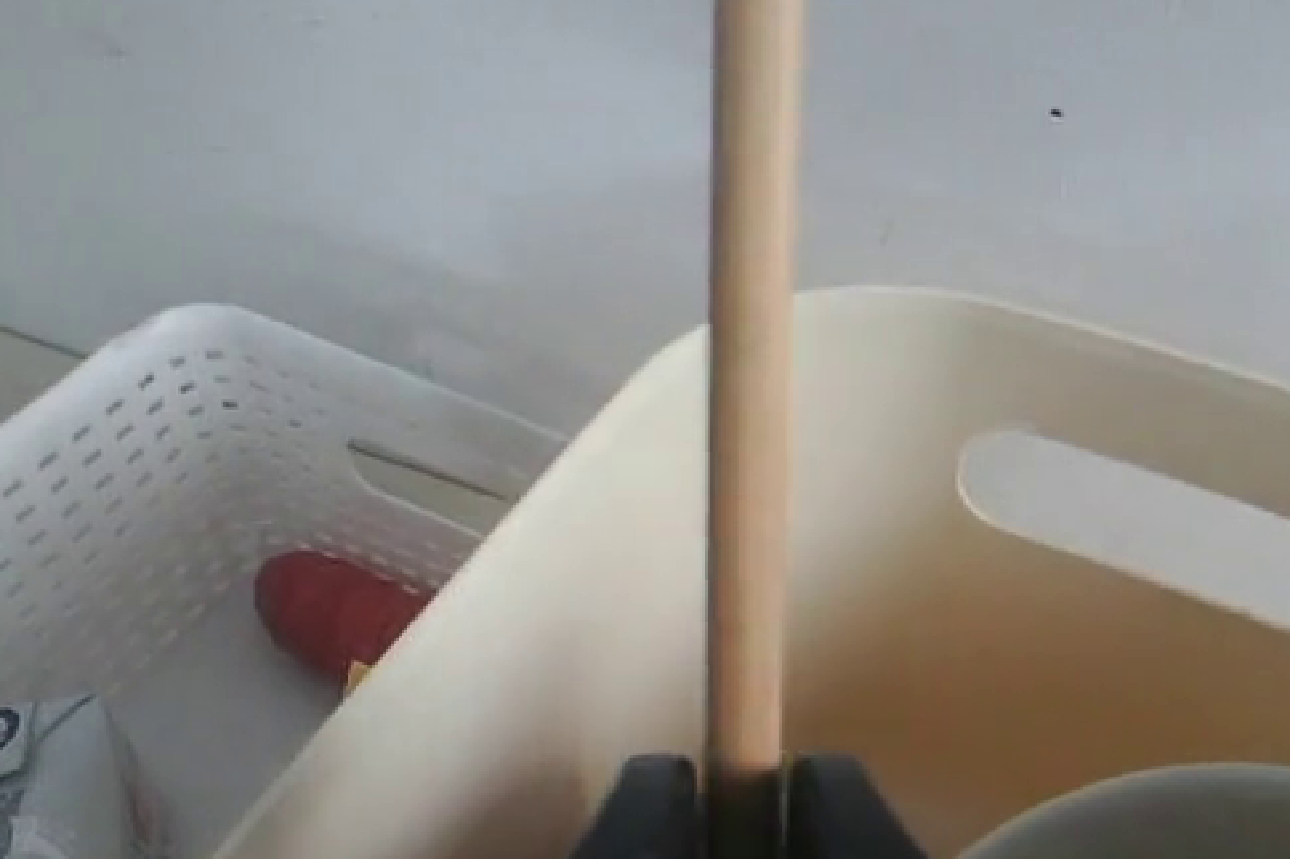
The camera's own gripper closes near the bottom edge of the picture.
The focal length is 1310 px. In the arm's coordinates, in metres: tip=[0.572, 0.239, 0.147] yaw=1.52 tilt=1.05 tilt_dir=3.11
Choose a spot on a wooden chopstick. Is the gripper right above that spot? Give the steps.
Wooden chopstick: at (756, 301)
Spot straight below the gripper: (750, 852)
Gap right in the picture ≈ 0.000 m
Gap up in the picture ≈ 0.020 m
Picture right, in the arm's axes = (cos(yaw), sin(yaw)) = (cos(1.52), sin(1.52)) = (0.051, 0.999)
Picture up, in the arm's axes = (-sin(yaw), cos(yaw)) = (-0.999, 0.051)
Move = gap right · picture right + gap up · picture up = 0.000 · (0.051, 0.999) + 0.020 · (-0.999, 0.051) = (-0.020, 0.001) m
Goal = tip + move = (0.572, 0.239) + (-0.020, 0.001) = (0.552, 0.240) m
Length of the move = √((-0.020)² + 0.001²) = 0.02002 m
Lined up (within 0.02 m)? 0.02002 ≥ 0.02, so no
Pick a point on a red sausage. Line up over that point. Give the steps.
Red sausage: at (339, 613)
Spot straight below the gripper: (750, 852)
Gap right in the picture ≈ -0.103 m
Gap up in the picture ≈ 0.138 m
Picture right, in the arm's axes = (cos(yaw), sin(yaw)) = (cos(1.52), sin(1.52)) = (0.051, 0.999)
Picture up, in the arm's axes = (-sin(yaw), cos(yaw)) = (-0.999, 0.051)
Move = gap right · picture right + gap up · picture up = -0.103 · (0.051, 0.999) + 0.138 · (-0.999, 0.051) = (-0.143, -0.096) m
Goal = tip + move = (0.572, 0.239) + (-0.143, -0.096) = (0.429, 0.143) m
Length of the move = √((-0.143)² + (-0.096)²) = 0.172 m
Already lined up (within 0.02 m)? 0.172 ≥ 0.02, so no
